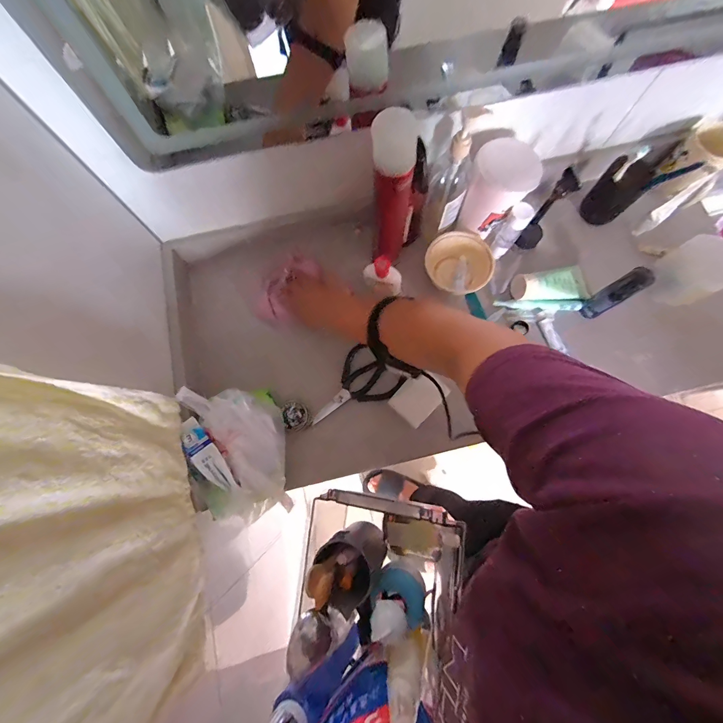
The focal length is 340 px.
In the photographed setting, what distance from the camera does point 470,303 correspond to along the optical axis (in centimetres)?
60.7

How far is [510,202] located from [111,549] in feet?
2.104

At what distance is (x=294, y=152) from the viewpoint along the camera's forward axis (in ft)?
1.830

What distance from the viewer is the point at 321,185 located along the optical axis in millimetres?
588

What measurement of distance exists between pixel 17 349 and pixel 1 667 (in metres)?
0.314

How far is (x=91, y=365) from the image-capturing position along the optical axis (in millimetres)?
447

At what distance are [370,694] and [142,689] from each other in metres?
0.200

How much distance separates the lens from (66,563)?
9.98 inches

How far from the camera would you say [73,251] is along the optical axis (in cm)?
44.7

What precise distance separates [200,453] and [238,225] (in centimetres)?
39.0

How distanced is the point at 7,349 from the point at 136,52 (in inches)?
23.37

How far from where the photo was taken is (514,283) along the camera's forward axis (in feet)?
1.892

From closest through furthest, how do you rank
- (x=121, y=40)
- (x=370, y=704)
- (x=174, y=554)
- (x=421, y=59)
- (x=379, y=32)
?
(x=370, y=704) < (x=174, y=554) < (x=379, y=32) < (x=121, y=40) < (x=421, y=59)

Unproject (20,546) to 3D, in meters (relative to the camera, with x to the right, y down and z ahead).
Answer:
(-0.229, 0.125, 0.229)

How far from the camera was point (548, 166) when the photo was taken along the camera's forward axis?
636 millimetres

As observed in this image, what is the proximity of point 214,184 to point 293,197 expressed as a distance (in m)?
0.129

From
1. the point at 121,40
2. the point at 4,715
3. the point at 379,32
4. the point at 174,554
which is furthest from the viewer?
the point at 121,40

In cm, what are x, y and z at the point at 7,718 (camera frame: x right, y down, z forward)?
(-20.4, 20.5, 19.6)

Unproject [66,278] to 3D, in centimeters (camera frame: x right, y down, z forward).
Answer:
(-37.9, -10.7, 43.6)

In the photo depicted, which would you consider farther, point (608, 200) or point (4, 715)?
point (608, 200)

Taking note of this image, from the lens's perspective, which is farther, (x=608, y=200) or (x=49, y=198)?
(x=608, y=200)

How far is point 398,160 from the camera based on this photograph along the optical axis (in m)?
0.411
